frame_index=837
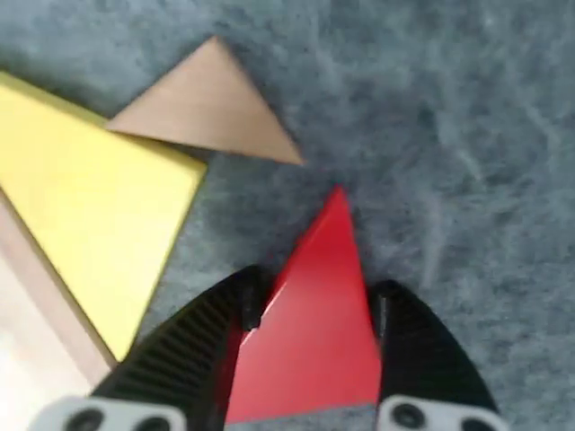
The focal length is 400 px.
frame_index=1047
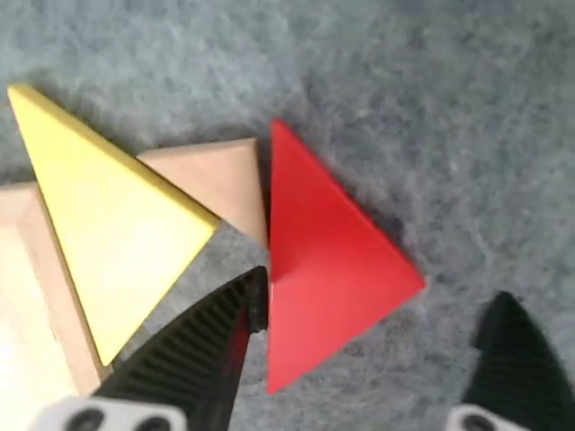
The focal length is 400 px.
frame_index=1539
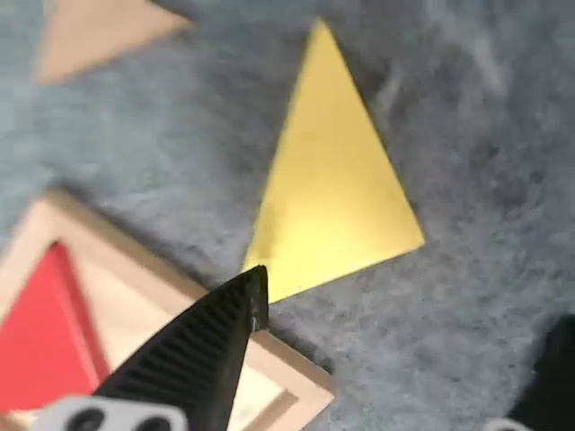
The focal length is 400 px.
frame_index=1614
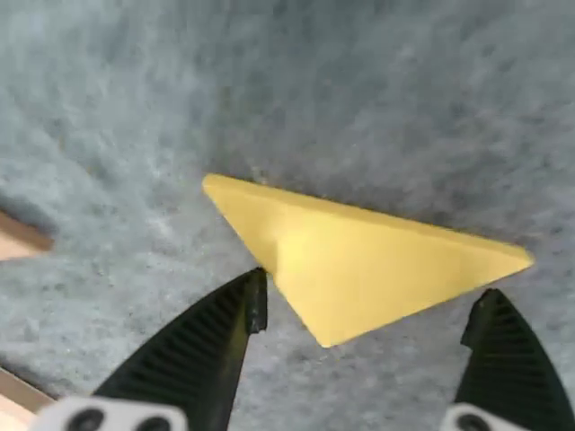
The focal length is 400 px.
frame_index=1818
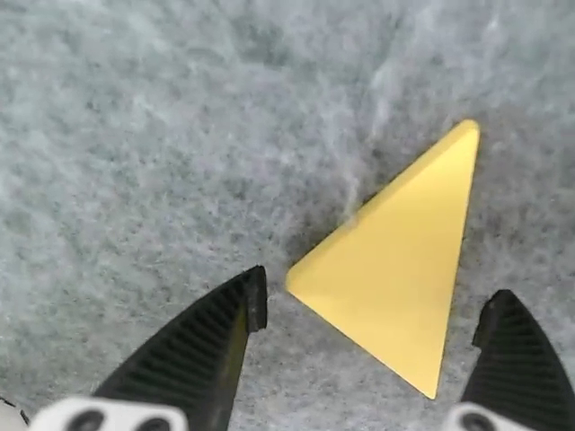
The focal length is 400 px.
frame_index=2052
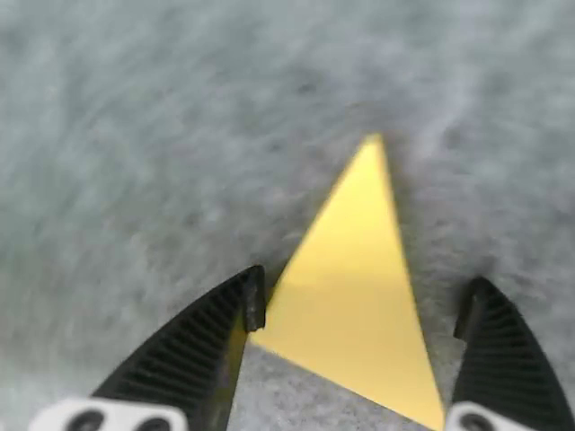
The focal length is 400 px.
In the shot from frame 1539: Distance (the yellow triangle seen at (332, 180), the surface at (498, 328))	77 mm
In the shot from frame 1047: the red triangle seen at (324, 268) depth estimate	131 mm
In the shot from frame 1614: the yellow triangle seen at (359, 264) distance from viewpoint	126 mm
